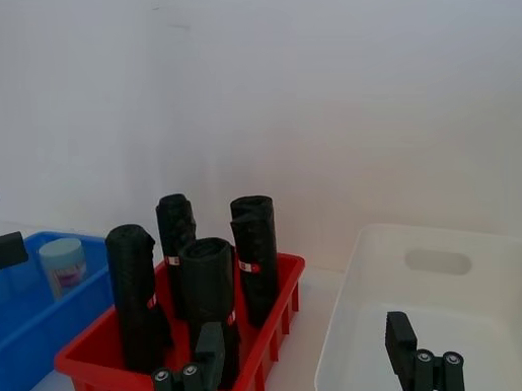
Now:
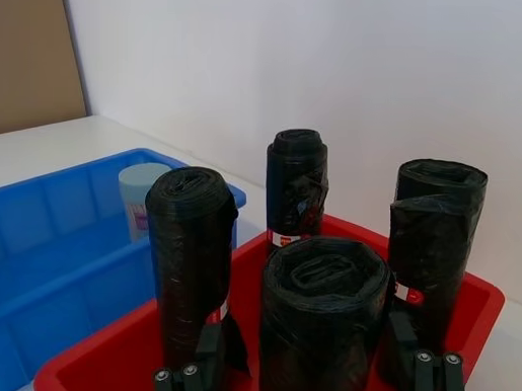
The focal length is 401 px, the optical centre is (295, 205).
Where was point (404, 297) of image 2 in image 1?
[250, 269]
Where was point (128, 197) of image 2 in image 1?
[49, 265]
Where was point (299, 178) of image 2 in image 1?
[179, 221]
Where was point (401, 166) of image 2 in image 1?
[231, 203]
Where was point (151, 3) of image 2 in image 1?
[17, 117]
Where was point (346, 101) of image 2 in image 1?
[193, 170]
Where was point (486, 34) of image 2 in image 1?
[264, 123]
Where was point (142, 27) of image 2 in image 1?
[8, 135]
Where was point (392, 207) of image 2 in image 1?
[231, 223]
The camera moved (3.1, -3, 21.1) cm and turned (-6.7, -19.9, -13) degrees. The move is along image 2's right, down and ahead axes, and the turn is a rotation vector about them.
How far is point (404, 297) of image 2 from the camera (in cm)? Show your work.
Match in image 1: (250, 269)
Lens distortion: small
With the camera's turn undone = (250, 269) rotated by (6.7, 19.9, 13) degrees = (382, 226)
Disparity in y = 226 − 297 = -71 px
Pixels from centre = 226 − 205 = 21 px
Depth = (focal length × move down − pixels from centre × move ahead) / disparity = (401 × (-3) − 21 × 21.1) / (-71) = (-1203 − 443.1) / (-71) = -1646.1 / (-71) = 23.2 cm
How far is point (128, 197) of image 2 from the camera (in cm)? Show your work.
Match in image 1: (49, 265)
Lens distortion: small
With the camera's turn undone = (49, 265) rotated by (6.7, 19.9, 13) degrees = (211, 178)
Disparity in x = 211 − 128 = 83 px
Pixels from centre = 211 − 295 = -84 px
Depth = (focal length × move right − pixels from centre × move ahead) / disparity = (401 × 3.1 − (-84) × 21.1) / 83 = (1243.1 − (-1772.4)) / 83 = 3015.5 / 83 = 36.3 cm
